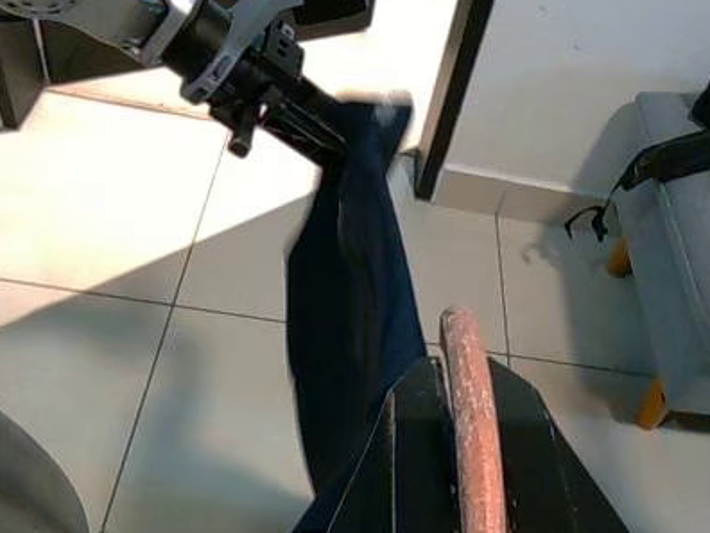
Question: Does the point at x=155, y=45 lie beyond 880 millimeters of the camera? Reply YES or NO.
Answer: NO.

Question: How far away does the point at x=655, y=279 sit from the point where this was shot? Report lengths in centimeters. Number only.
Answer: 100.4

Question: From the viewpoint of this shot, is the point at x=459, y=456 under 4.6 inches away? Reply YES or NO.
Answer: YES.

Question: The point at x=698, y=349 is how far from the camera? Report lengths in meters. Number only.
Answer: 0.892

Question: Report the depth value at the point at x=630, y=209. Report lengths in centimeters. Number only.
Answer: 109.7

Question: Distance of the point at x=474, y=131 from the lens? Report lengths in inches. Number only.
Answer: 49.6

